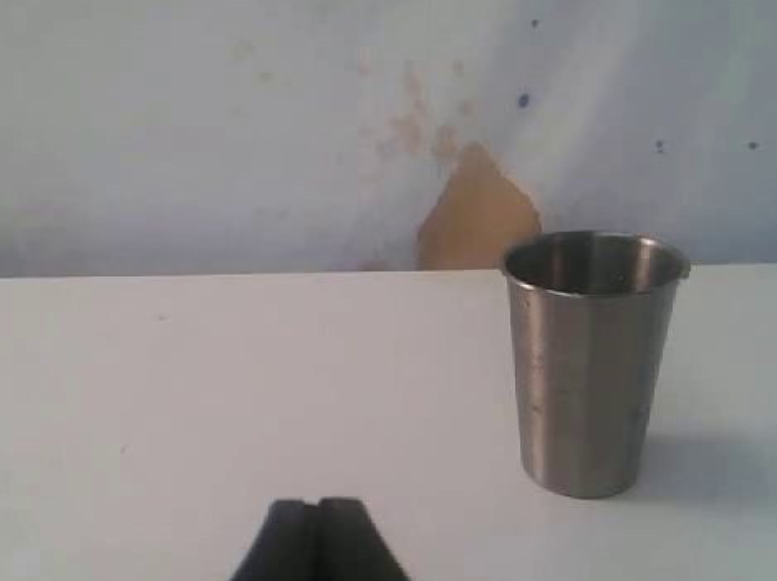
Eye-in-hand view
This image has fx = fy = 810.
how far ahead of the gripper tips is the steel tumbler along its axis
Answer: 10.1 in
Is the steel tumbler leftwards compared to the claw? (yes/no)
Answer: no
